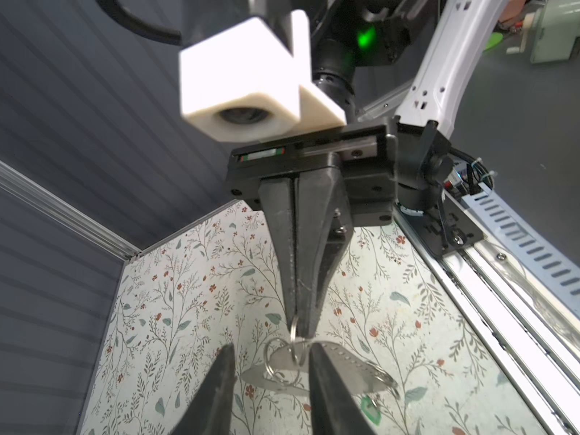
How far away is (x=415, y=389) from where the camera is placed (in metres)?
0.31

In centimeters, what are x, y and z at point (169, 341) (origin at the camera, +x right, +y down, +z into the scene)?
(-25.2, 24.0, 48.6)

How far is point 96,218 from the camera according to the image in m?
0.67

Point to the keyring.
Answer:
(349,363)

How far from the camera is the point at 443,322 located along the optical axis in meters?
0.33

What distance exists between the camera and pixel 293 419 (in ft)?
1.10

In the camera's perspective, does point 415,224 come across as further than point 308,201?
Yes

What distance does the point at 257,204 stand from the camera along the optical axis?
18.4 cm

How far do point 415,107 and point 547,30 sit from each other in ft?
1.14

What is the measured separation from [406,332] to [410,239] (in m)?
0.14

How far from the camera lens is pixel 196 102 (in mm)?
72

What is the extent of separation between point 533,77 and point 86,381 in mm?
1089

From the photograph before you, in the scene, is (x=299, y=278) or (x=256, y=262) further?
(x=256, y=262)

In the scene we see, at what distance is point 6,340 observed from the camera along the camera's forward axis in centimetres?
42.8

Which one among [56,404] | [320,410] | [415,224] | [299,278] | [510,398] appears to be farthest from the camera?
[56,404]

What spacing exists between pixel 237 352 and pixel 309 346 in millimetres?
348

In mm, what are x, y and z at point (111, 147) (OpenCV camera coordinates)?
(-427, -156, 548)

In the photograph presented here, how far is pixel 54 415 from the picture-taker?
1.488ft
